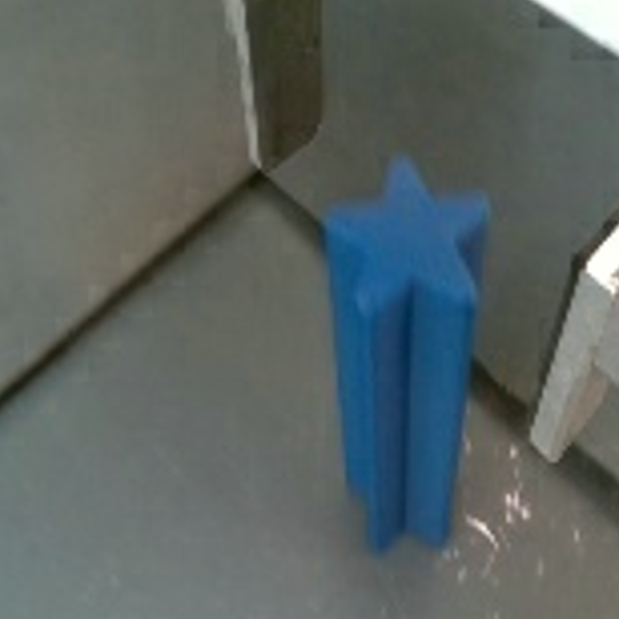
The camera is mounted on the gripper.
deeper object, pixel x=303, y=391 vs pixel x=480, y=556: pixel x=303, y=391
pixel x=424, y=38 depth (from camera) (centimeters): 27.4
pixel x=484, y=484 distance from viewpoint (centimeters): 23.3
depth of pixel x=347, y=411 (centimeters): 20.4
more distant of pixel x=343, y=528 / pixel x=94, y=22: pixel x=94, y=22
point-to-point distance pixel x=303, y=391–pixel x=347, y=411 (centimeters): 6.3
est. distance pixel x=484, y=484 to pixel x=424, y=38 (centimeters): 14.4
